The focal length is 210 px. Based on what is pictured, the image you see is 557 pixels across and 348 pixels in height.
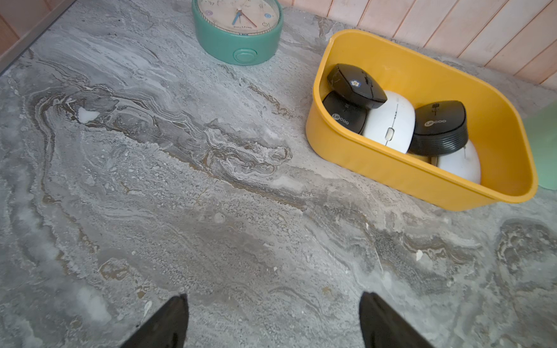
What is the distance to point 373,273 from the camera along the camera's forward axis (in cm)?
21.0

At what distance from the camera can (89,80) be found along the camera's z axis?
24.3 cm

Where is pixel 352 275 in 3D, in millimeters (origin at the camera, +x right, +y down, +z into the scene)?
(72, 93, 205)

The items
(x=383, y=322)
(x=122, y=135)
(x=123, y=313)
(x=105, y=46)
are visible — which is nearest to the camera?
(x=383, y=322)

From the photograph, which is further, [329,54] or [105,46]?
[105,46]

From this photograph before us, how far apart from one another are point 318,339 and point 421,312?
10.6 centimetres

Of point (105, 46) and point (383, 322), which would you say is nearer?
point (383, 322)

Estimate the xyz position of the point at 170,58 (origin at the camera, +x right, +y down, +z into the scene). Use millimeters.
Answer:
(-142, -142, 281)

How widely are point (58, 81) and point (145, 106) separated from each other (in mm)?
97

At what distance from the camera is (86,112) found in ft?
0.738

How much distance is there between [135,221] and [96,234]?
31mm

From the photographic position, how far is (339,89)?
0.811 ft

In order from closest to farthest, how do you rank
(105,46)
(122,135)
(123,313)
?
1. (123,313)
2. (122,135)
3. (105,46)

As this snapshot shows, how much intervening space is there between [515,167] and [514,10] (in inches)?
13.19

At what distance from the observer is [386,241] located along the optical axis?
0.745 feet

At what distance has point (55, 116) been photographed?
8.55 inches

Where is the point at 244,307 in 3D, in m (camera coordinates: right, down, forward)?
(-0.029, 0.106, 0.177)

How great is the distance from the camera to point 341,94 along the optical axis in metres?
0.247

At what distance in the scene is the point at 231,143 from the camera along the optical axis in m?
0.243

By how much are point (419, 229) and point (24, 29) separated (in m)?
0.588

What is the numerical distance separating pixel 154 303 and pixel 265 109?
0.723ft

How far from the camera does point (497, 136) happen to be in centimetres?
26.4

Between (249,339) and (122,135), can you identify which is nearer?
(249,339)
